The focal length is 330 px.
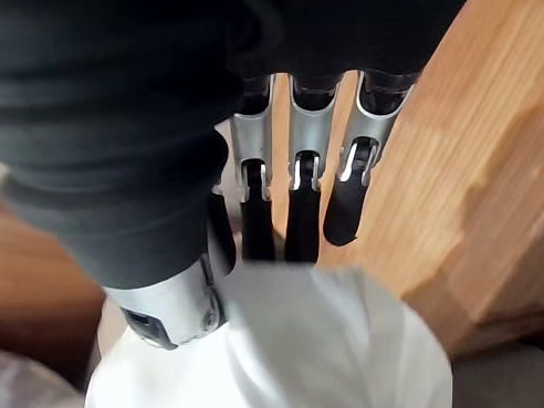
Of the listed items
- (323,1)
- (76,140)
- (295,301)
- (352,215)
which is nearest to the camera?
(76,140)

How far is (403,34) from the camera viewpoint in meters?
0.076

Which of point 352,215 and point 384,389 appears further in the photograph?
point 352,215

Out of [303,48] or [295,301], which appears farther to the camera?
[295,301]

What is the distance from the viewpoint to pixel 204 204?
0.207ft

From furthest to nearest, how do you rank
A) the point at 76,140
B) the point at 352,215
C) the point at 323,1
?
the point at 352,215 → the point at 323,1 → the point at 76,140

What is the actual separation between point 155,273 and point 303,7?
0.185 feet

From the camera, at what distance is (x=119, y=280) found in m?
0.061

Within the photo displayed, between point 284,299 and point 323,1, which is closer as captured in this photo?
point 323,1

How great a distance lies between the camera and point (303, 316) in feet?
0.341

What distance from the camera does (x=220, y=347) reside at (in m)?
0.098

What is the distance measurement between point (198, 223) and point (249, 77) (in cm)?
4.3

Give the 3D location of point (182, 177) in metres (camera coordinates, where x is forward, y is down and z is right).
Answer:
(0.056, -0.004, -0.015)

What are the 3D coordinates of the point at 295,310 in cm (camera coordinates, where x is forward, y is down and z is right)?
(10.4, 3.4, 0.8)

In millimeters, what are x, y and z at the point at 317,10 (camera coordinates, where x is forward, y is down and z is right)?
(67, -36, 9)

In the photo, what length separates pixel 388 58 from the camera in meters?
0.083

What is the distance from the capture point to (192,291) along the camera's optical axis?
0.070m

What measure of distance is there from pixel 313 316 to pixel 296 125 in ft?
0.241

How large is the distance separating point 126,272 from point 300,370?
0.227 feet

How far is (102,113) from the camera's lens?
0.045 meters

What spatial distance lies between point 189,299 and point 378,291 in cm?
7.8

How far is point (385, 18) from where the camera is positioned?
7.2 cm
